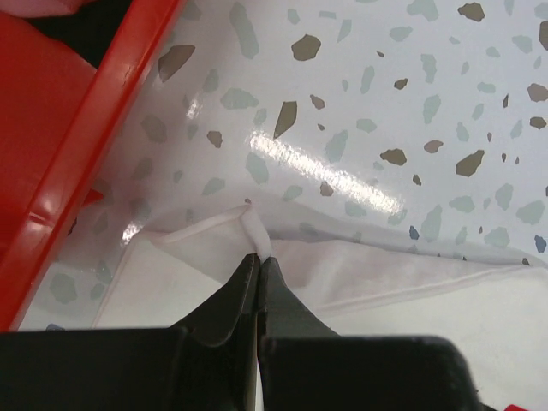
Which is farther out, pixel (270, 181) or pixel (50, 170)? Pixel (270, 181)
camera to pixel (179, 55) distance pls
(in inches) Roughly 7.7 inches
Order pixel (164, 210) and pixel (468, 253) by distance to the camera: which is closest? Pixel (164, 210)
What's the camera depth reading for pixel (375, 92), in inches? Roughly 8.5 inches
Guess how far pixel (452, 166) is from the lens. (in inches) Roughly 9.2 inches
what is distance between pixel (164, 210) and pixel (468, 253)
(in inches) Roughly 8.6 inches
